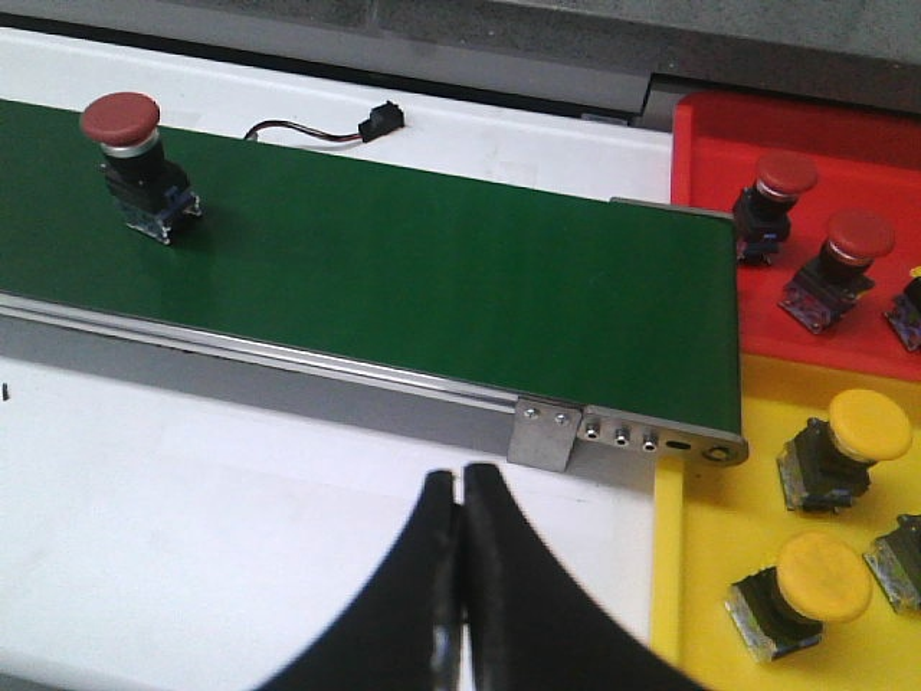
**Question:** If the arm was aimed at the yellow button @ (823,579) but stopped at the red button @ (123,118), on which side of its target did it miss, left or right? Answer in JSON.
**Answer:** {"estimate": "left"}

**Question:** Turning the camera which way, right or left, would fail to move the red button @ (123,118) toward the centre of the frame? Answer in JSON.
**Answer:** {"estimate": "right"}

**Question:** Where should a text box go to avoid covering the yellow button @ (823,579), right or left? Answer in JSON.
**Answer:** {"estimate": "left"}

